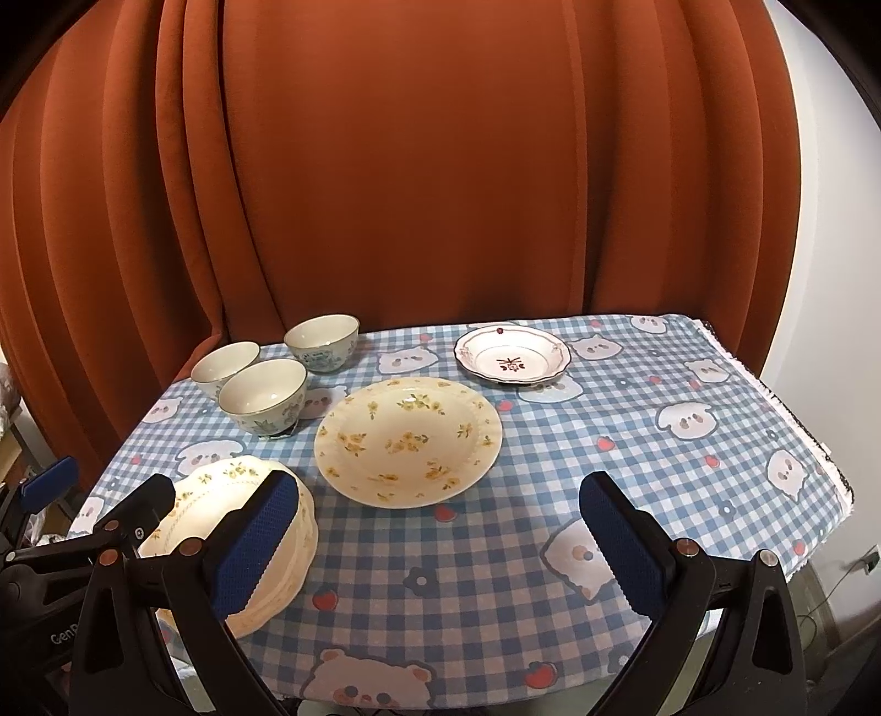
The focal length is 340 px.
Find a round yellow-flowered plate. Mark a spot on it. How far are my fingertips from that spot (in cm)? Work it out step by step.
Where the fingertips would meet: pixel (440, 471), depth ≈ 12.9 cm
Round yellow-flowered plate: pixel (408, 441), depth ≈ 39.0 cm
Forward = object depth - fingertip depth = 39.0 - 12.9 = 26.1 cm
Right of the fingertips ≈ -3.6 cm
Down from the fingertips ≈ 3.8 cm
Total distance = sqrt(forward^2 + right^2 + down^2) = sqrt(26.1^2 + (-3.6)^2 + 3.8^2) = 26.6 cm
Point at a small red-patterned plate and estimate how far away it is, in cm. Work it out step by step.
Position in the image: (512, 353)
Opposite edges: (454, 348), (571, 360)
Size in the image = sqrt((571 - 454)^2 + (360 - 348)^2) = 118 px
True size ≈ 17.7 cm
Distance from the camera = focal length * true size / size in the image = 340 * 17.7 / 118 = 51.0 cm
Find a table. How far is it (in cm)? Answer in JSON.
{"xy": [716, 397], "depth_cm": 41.4}
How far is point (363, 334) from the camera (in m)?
0.651
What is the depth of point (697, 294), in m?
0.618
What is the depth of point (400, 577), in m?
0.254
